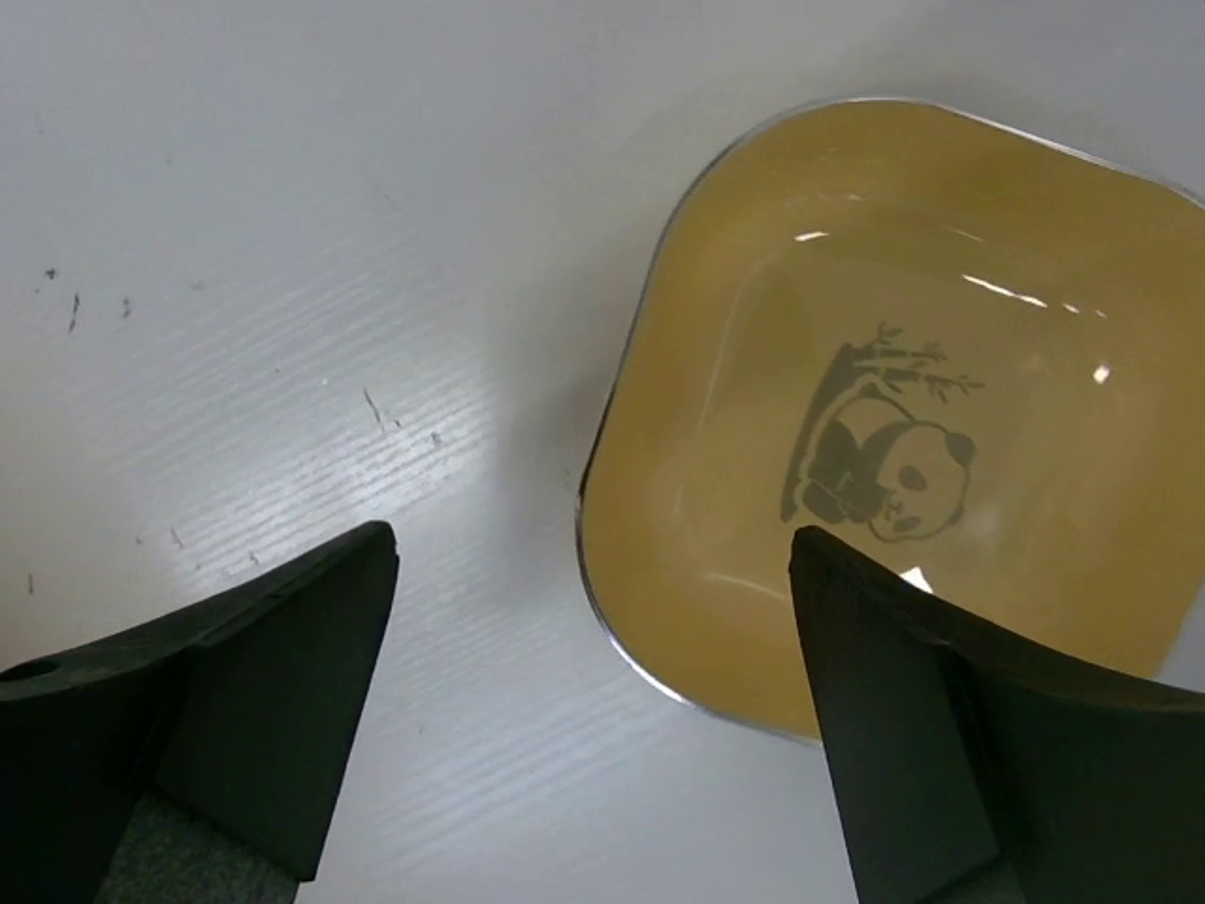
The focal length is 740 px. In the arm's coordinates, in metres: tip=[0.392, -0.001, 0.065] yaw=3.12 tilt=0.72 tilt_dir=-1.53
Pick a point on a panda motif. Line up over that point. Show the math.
Panda motif: at (872, 466)
Where the gripper would land: (603, 504)
Gap right in the image ≈ 0.071 m
Gap up in the image ≈ 0.007 m
Image right, in the arm's axes = (cos(yaw), sin(yaw)) = (cos(3.12), sin(3.12)) = (-1.000, 0.022)
Image up, in the arm's axes = (-sin(yaw), cos(yaw)) = (-0.022, -1.000)
Move = gap right * image right + gap up * image up = 0.071 * (-1.000, 0.022) + 0.007 * (-0.022, -1.000) = (-0.071, -0.005) m
Goal = tip + move = (0.392, -0.001) + (-0.071, -0.005) = (0.321, -0.006) m
Length of the move = sqrt((-0.071)^2 + (-0.005)^2) = 0.071 m
Lined up already (within 0.02 m)? 0.071 >= 0.02, so no
